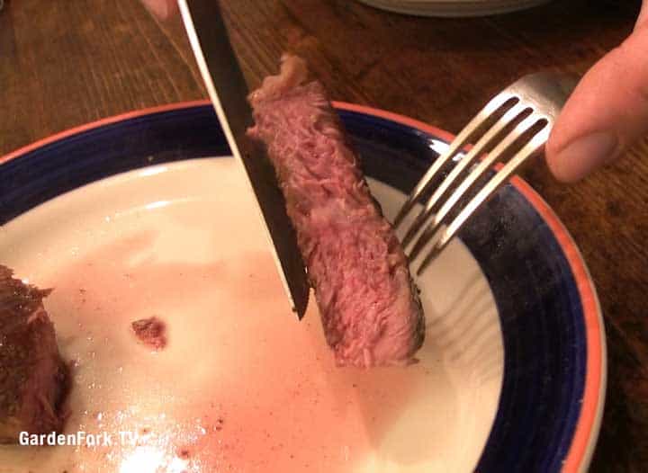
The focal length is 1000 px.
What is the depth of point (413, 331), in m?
0.269
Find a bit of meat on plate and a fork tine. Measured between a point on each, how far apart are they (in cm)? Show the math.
Bit of meat on plate: pixel (337, 223), depth: about 27.9 cm
Fork tine: pixel (489, 191), depth: about 26.0 cm
Difference in the image plane: about 4.0 cm
Depth difference = 27.9 - 26.0 = 1.9 cm
Straight-line distance = sqrt(difference in the image plane^2 + depth difference^2) = sqrt(4.0^2 + 1.9^2) = 4.4 cm
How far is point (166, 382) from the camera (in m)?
0.286
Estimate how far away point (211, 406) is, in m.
0.278
